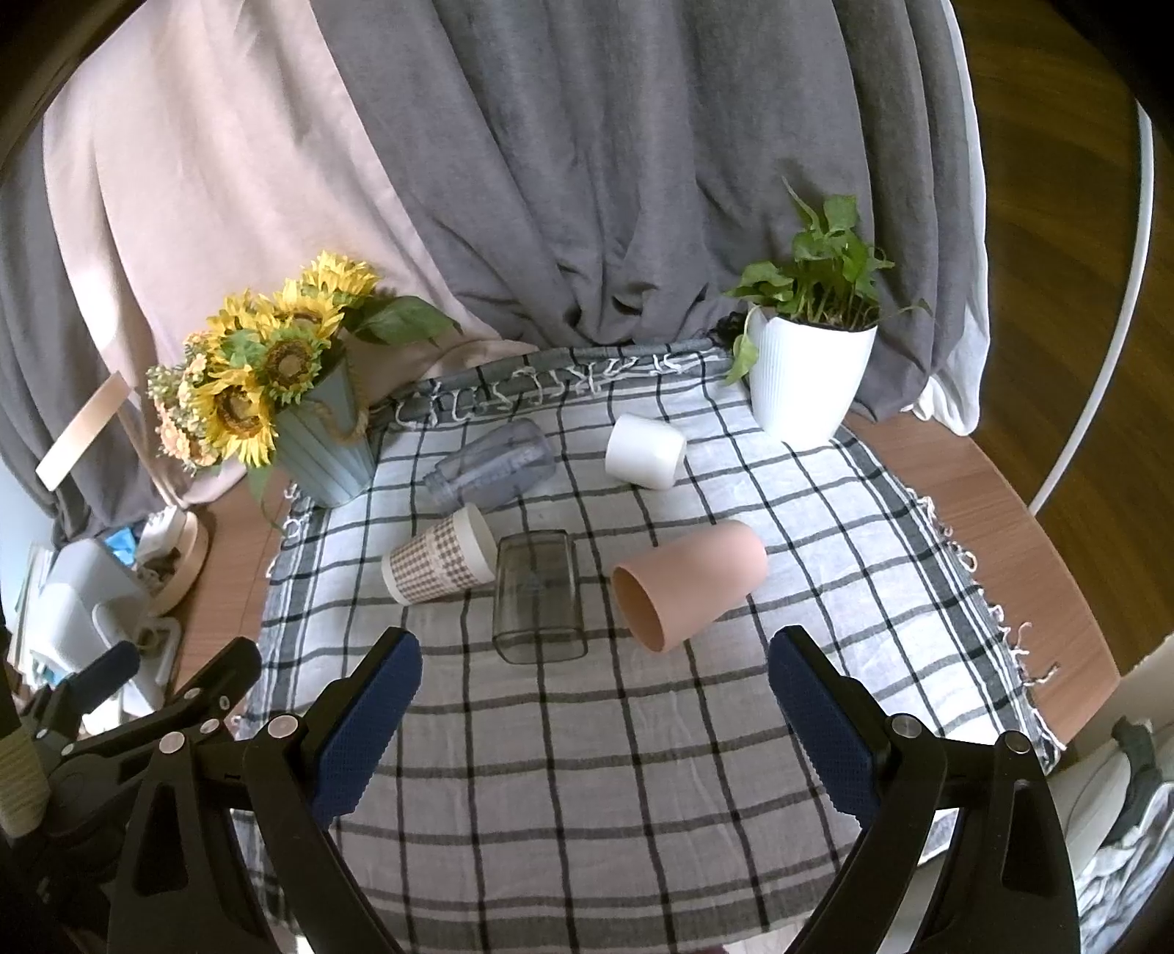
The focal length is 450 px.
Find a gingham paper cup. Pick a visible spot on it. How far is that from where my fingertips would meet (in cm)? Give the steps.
Where the fingertips would meet: pixel (598, 628), depth ≈ 12.9 cm
Gingham paper cup: pixel (441, 562), depth ≈ 34.8 cm
Ahead = object depth − fingertip depth = 34.8 − 12.9 = 21.9 cm
Right of the fingertips ≈ -12.4 cm
Down from the fingertips ≈ 1.1 cm
Straight-line distance = √(ahead² + right² + down²) = √(21.9² + (-12.4)² + 1.1²) = 25.2 cm
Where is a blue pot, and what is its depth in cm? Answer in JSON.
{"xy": [323, 434], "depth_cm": 41.1}
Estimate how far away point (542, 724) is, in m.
0.302
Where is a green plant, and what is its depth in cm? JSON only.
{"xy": [808, 382], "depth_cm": 40.2}
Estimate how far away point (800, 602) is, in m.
0.345
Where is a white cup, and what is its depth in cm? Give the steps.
Pixel: (646, 448)
Edges: (608, 440), (682, 464)
Span in the image = √((682 − 608)² + (464 − 440)²) = 78 px
True span ≈ 7.2 cm
Distance = focal length × true span / span in the image = 450 × 7.2 / 78 = 41.5 cm
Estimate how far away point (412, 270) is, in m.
0.459
